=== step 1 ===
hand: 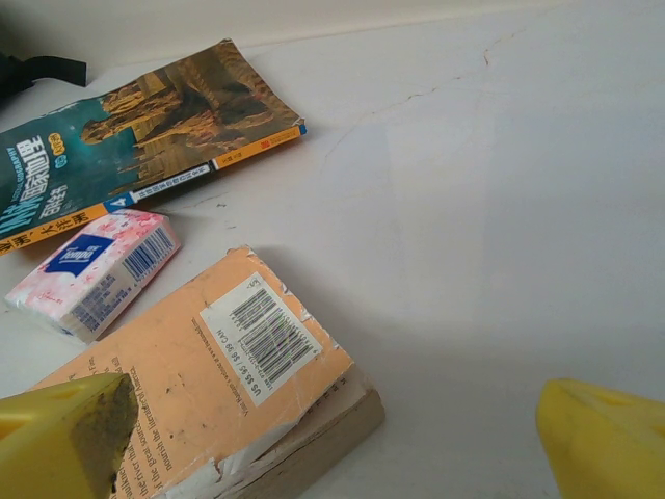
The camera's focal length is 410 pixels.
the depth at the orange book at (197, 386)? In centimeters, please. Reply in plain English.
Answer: The depth of the orange book at (197, 386) is 15.7 cm.
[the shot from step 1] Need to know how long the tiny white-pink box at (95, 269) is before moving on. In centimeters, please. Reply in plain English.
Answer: Measured end to end, the tiny white-pink box at (95, 269) is approximately 7.5 cm.
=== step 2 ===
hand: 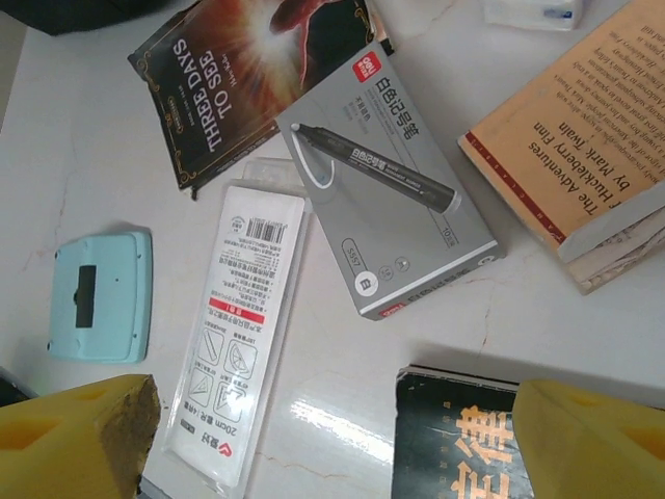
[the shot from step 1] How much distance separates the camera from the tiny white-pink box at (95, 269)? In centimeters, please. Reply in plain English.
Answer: Relative to the camera, the tiny white-pink box at (95, 269) sits at a depth of 20.4 cm.
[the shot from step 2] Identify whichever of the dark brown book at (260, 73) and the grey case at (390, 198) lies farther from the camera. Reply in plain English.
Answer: From the camera's viewpoint, the farther of the dark brown book at (260, 73) and the grey case at (390, 198) is the dark brown book.
